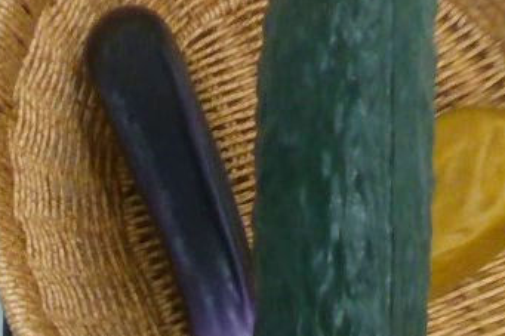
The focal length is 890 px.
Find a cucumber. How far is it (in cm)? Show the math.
Location: (347, 58)
Endpoints: (256, 268), (428, 270)
Span in the image = sqrt((428 - 256)^2 + (270 - 268)^2) = 172 px
True span: about 2.9 cm
Depth = focal length * true span / span in the image = 890 * 2.9 / 172 = 15.0 cm
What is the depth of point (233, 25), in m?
0.39
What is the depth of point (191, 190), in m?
0.36
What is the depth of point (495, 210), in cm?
31.6
